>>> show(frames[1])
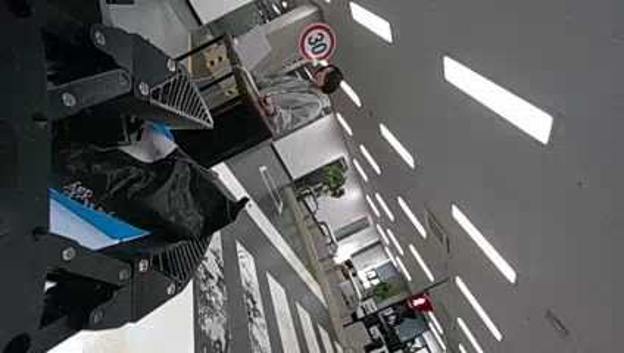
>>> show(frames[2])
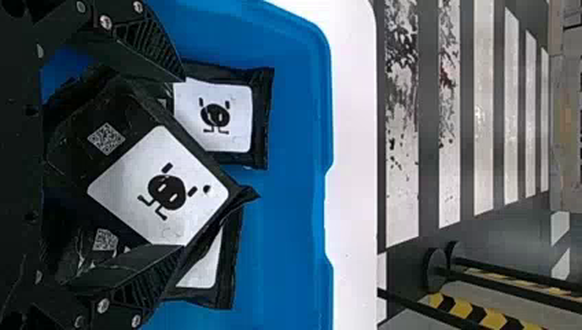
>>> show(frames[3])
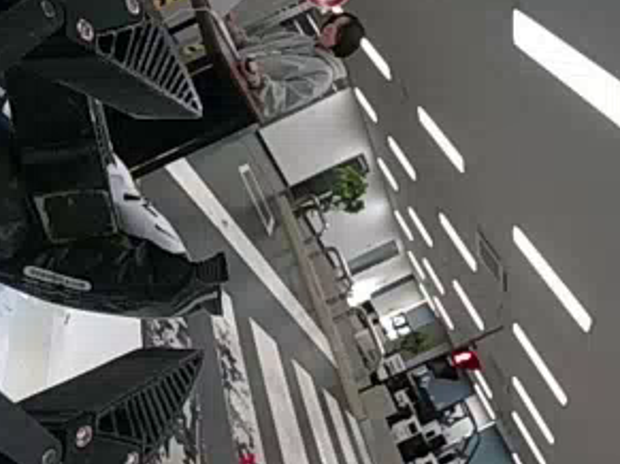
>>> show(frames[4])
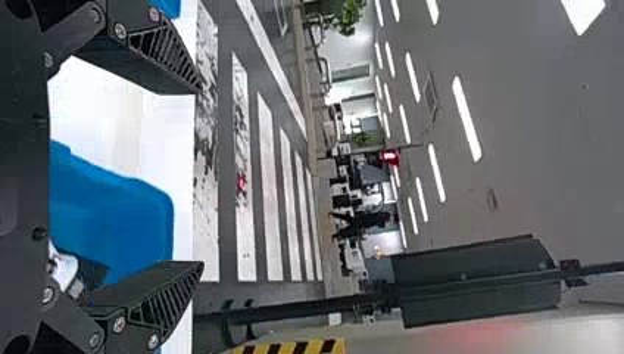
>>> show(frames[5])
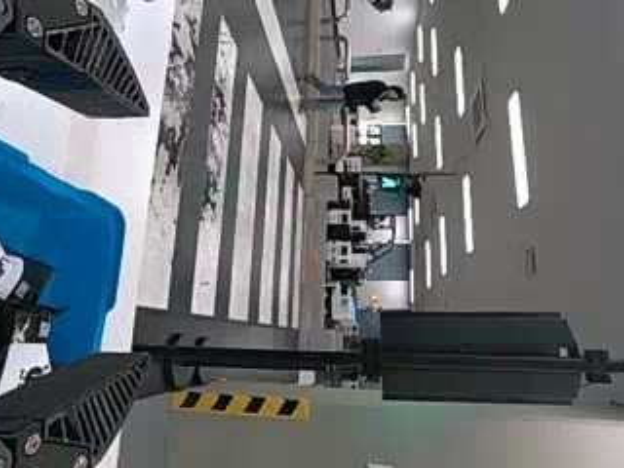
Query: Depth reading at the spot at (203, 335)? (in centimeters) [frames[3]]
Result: 296
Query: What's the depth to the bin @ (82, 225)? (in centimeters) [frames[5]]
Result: 50
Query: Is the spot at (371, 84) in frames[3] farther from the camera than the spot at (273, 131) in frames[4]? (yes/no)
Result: Yes
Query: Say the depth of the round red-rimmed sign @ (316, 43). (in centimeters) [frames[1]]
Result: 415
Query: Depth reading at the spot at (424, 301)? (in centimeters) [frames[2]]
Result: 211
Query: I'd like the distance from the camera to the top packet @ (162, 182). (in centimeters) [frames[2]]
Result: 19
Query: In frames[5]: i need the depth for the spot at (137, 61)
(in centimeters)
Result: 68
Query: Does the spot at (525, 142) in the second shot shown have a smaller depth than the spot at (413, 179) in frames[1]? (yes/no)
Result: Yes
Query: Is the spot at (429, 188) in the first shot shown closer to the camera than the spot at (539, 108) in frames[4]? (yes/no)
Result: No
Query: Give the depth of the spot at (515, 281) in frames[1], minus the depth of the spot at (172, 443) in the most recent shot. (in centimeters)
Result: 160
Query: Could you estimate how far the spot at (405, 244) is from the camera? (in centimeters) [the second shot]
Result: 195
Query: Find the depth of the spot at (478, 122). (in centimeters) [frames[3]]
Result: 461
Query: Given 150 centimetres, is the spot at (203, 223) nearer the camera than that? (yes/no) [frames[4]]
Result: No
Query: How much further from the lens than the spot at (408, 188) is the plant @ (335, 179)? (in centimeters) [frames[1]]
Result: 243
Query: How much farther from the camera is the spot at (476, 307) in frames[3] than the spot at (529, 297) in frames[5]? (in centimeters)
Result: 349
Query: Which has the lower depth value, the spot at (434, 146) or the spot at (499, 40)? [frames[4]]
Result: spot at (499, 40)
